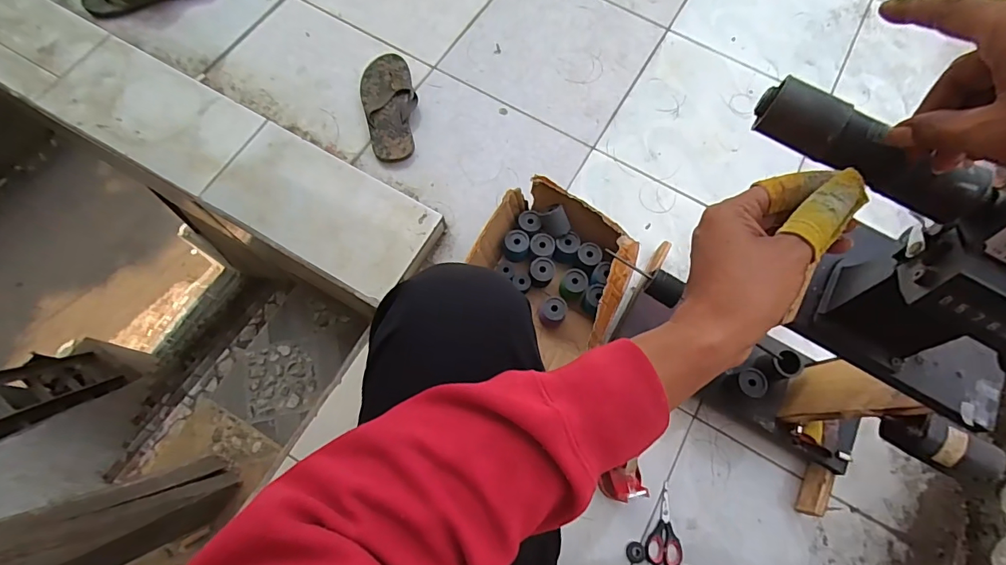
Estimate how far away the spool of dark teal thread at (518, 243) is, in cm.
84.5
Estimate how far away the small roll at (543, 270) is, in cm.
83.8
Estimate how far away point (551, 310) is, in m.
0.80
